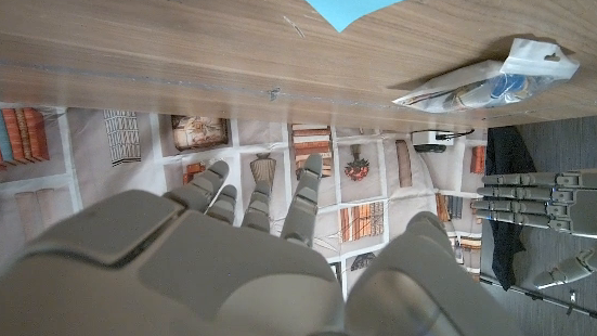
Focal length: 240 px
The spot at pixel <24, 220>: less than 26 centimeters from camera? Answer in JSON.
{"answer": false}
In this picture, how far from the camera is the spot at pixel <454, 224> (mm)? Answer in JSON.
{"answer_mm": 1007}
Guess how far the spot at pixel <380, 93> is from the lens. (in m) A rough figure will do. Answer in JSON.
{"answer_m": 0.43}
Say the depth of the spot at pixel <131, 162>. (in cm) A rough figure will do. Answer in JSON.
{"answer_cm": 56}
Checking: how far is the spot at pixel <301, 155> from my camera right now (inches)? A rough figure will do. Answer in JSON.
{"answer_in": 29}
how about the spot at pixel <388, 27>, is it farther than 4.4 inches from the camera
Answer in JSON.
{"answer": true}
